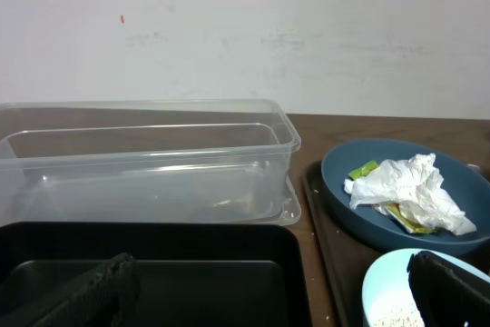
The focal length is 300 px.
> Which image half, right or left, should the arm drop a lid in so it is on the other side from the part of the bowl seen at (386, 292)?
Left
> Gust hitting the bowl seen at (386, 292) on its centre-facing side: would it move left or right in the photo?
Right
